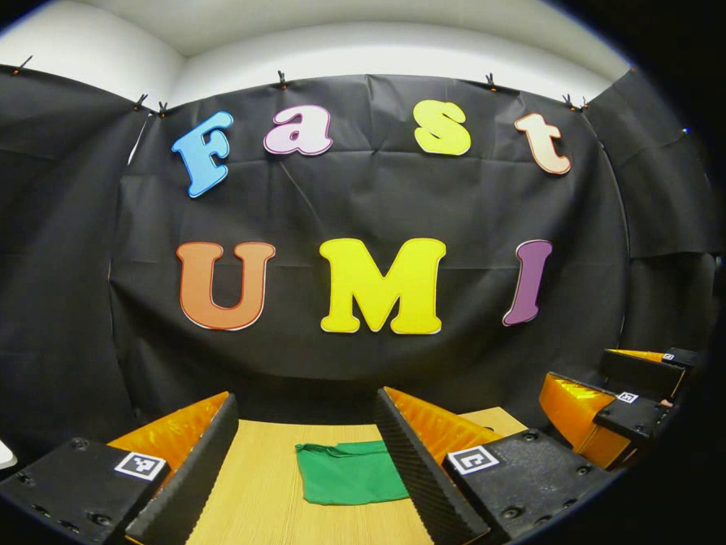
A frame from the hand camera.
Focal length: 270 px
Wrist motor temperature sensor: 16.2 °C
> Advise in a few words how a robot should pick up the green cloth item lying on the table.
Pinch a raised fold gently
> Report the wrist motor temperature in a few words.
16.2 °C
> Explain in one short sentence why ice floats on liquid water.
Ice floats because it is less dense than liquid water.
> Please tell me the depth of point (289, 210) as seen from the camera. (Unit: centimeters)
66.9 cm
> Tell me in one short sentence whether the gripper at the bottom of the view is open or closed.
The gripper is open.
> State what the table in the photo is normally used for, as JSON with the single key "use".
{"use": "supporting objects and providing a work surface"}
